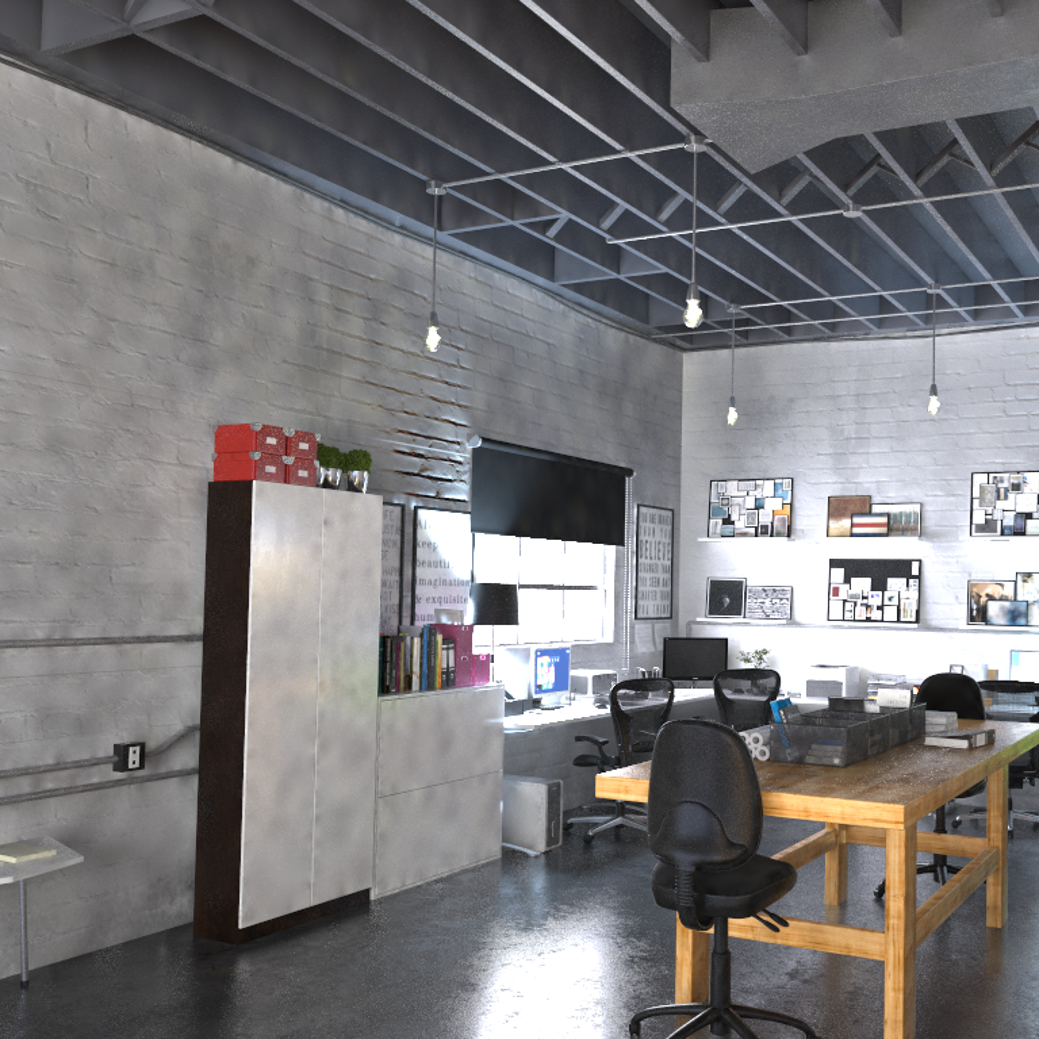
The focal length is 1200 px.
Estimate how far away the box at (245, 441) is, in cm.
551.6
